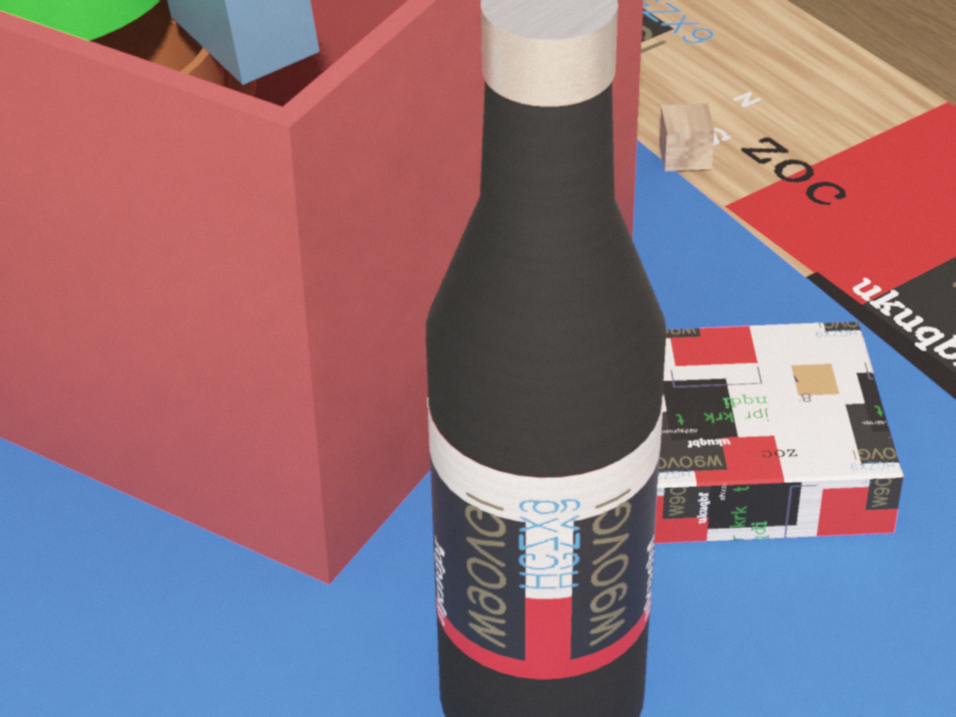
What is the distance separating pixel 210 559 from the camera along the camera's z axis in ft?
2.13

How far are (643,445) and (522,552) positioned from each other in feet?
0.14

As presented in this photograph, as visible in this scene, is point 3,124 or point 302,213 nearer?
point 302,213

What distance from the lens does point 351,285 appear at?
0.59m

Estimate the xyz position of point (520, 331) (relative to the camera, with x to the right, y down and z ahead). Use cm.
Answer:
(1.0, -0.6, 48.8)

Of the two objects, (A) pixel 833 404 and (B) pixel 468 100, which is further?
(A) pixel 833 404

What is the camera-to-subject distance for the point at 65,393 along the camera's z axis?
25.79 inches

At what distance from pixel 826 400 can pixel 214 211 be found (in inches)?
8.41

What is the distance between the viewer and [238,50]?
652 mm

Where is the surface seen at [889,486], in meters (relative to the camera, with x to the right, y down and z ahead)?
(0.126, 0.039, 0.638)

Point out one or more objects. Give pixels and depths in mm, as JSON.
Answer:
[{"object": "bottle", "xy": [545, 391], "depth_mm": 492}, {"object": "box", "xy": [773, 435], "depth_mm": 649}]

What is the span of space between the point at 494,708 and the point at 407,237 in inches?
5.45

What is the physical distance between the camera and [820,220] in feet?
2.55

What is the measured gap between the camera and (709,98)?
0.84 meters

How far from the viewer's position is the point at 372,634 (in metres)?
0.62

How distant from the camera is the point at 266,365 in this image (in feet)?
1.94

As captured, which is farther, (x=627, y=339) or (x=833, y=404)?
(x=833, y=404)

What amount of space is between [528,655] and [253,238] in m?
0.13
